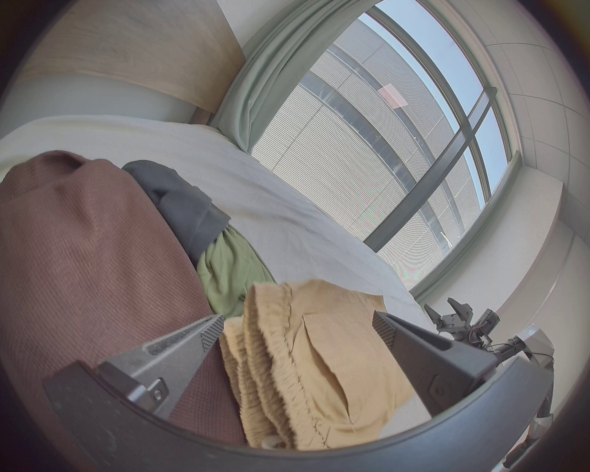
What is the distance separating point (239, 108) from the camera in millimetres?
694

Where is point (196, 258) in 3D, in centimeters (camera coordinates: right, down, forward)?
(-8.9, 2.0, 12.9)

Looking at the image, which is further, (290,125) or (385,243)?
(385,243)

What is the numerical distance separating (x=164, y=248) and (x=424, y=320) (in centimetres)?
123.8

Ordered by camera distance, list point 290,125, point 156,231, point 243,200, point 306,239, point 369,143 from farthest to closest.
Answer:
point 369,143 > point 290,125 > point 306,239 > point 243,200 > point 156,231

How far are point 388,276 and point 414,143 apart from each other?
3.714 feet

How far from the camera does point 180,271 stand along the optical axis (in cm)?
10.7

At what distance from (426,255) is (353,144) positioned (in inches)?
57.78

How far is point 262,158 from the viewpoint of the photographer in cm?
99.9

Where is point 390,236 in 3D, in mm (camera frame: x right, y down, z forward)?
(865, 1, 1310)

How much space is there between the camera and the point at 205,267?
13.2 cm

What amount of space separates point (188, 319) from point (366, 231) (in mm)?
1523

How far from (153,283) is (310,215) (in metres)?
0.65

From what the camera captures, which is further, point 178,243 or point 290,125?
point 290,125

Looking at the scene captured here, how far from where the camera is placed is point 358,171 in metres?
1.12

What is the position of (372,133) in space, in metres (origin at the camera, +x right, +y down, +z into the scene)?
(0.584, -0.774, 0.989)

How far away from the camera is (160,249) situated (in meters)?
0.10

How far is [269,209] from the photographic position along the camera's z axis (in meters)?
0.41

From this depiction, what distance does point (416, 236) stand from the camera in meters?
1.37

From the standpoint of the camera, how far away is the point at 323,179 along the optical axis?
112.8 cm

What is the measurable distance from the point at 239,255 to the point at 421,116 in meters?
1.71

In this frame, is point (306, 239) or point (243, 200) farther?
point (306, 239)

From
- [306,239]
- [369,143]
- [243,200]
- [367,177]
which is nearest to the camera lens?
[243,200]
